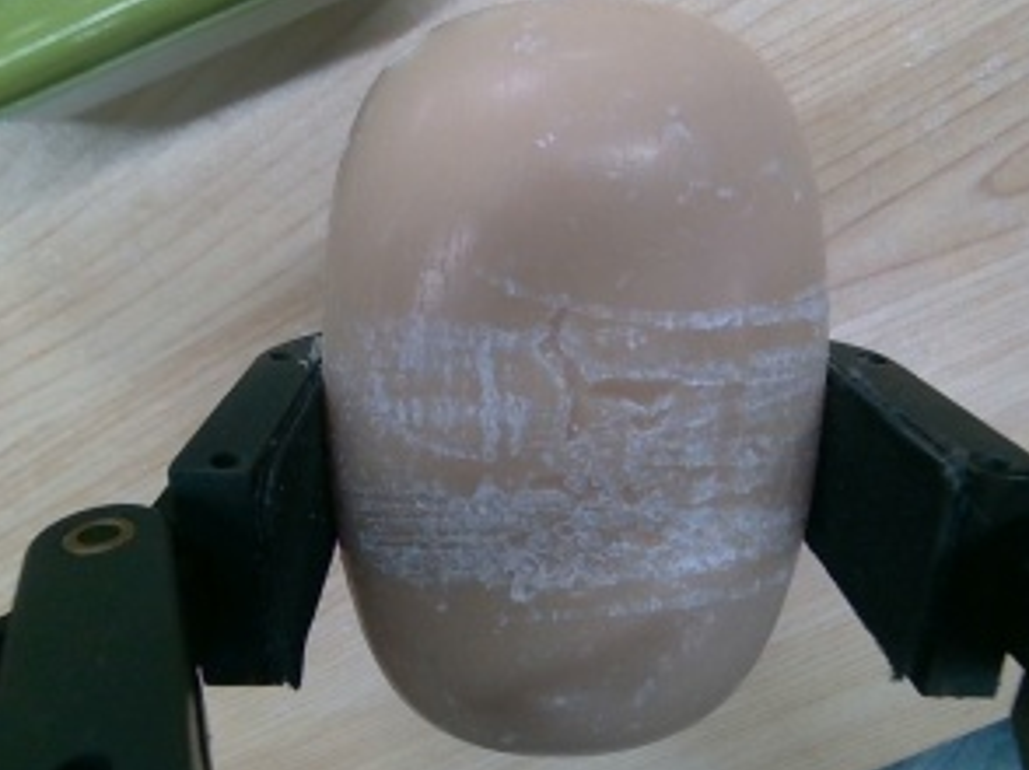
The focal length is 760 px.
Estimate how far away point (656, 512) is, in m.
0.071
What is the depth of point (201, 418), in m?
0.157
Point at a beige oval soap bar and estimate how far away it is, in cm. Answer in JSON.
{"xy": [575, 309], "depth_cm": 6.6}
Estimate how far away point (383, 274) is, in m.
0.067
